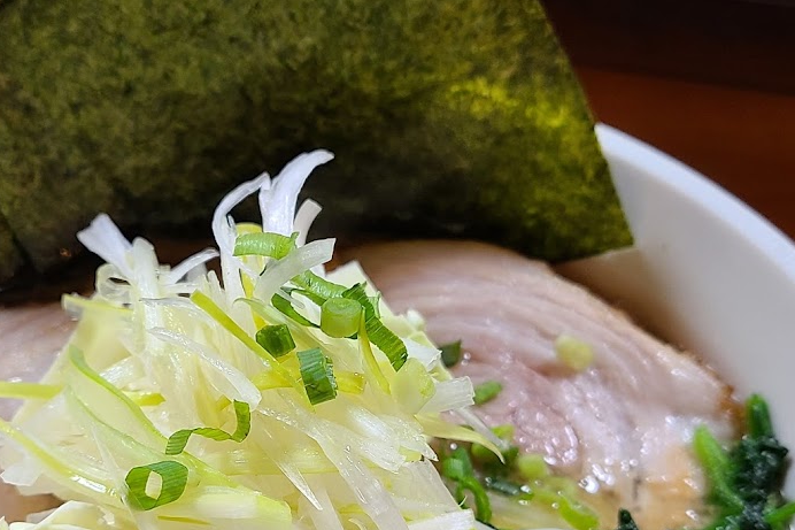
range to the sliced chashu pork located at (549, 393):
31.2 centimeters
